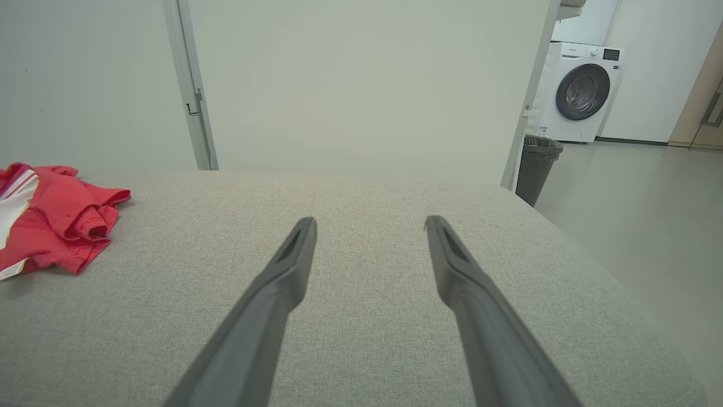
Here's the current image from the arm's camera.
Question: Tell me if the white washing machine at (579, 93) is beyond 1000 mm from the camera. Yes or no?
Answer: yes

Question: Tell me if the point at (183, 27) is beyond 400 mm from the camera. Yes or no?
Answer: yes

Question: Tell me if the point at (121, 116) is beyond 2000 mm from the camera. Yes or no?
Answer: no

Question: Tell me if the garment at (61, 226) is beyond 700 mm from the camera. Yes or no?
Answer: no

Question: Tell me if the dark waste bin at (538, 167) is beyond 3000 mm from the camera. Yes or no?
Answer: no

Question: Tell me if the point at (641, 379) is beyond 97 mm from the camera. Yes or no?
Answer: yes

